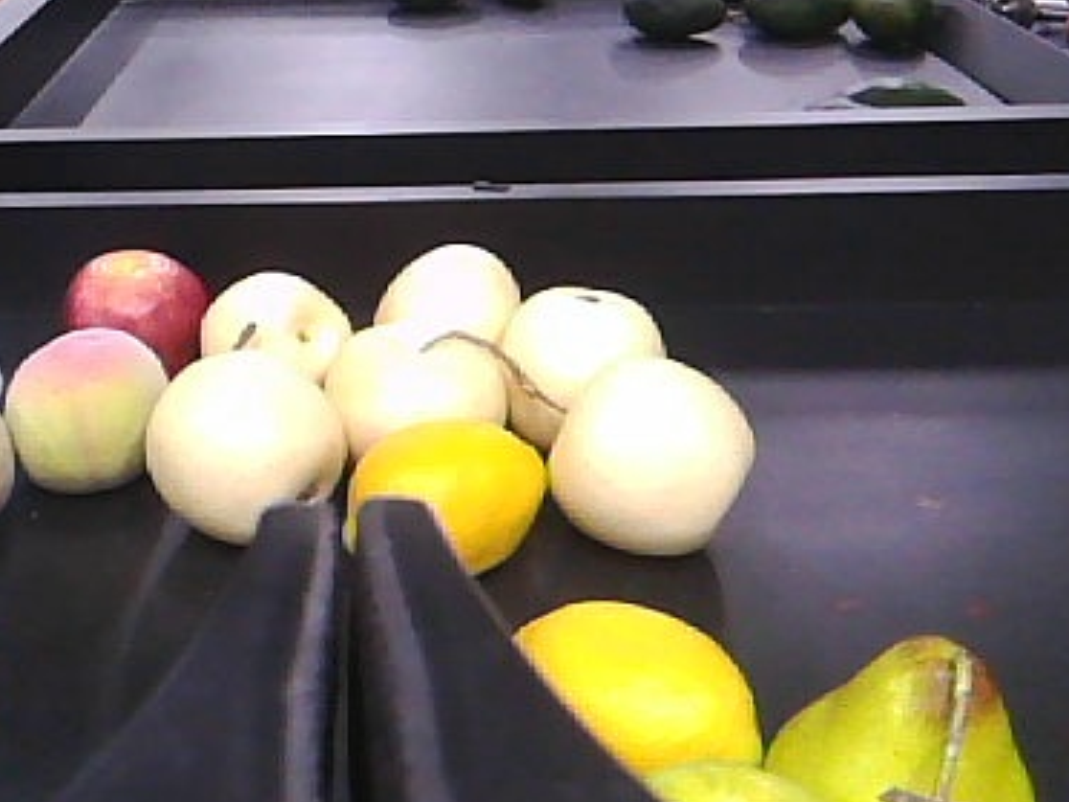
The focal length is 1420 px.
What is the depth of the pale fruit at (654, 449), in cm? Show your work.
True span: about 7.9 cm
Edge pixels: (609, 542), (695, 369)
Apparent span = sqrt((695 - 609)^2 + (542 - 369)^2) = 193 px
Distance = focal length * true span / apparent span = 1420 * 7.9 / 193 = 58.1 cm
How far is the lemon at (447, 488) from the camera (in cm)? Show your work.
True span: about 7.5 cm
Edge pixels: (358, 463), (535, 513)
Apparent span = sqrt((535 - 358)^2 + (513 - 463)^2) = 184 px
Distance = focal length * true span / apparent span = 1420 * 7.5 / 184 = 57.9 cm
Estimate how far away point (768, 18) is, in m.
1.325
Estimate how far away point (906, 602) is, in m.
0.557
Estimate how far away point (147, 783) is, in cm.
7.5
